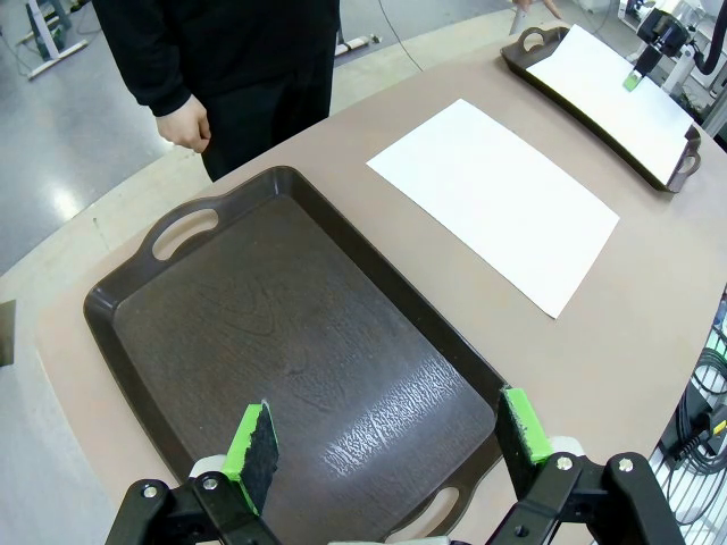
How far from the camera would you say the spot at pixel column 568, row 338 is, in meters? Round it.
0.42
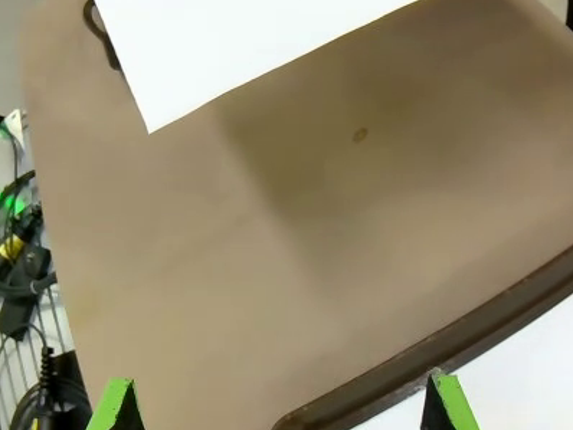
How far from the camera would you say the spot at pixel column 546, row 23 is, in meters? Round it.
0.45
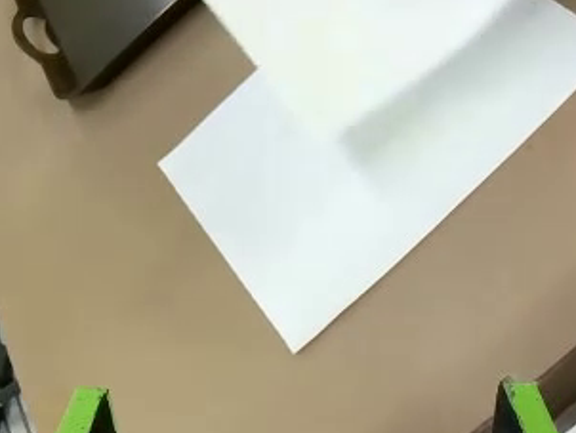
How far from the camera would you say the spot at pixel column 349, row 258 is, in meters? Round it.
0.44
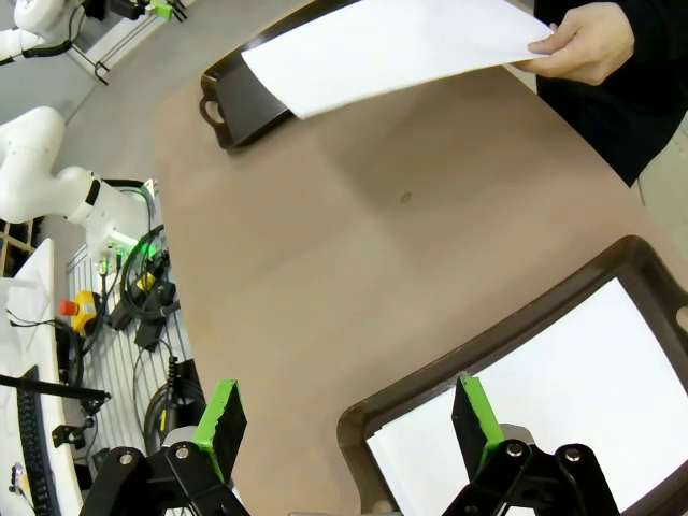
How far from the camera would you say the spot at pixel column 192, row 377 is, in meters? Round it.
0.66
